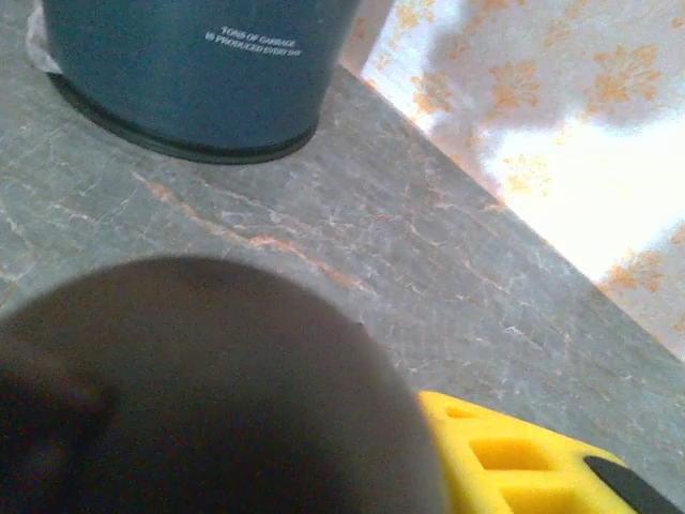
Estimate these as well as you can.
[INFO] the dark blue bin at (x=182, y=75) camera range: 0.265 m.
[INFO] camera-to-pixel (x=526, y=148) distance: 0.438 m.
[INFO] far object pixel (x=6, y=256) vs pixel (x=59, y=79): Pixel (x=59, y=79).
[INFO] sensor-to-pixel (x=643, y=42) distance: 0.346 m.
[INFO] direct distance the dark blue bin at (x=182, y=75)–pixel (x=198, y=96): 0.017 m.
[INFO] pixel (x=337, y=126) distance from pixel (x=59, y=79): 0.236 m.
[INFO] depth to pixel (x=468, y=56): 0.437 m.
[INFO] pixel (x=198, y=96) z distance from camera: 0.278 m.
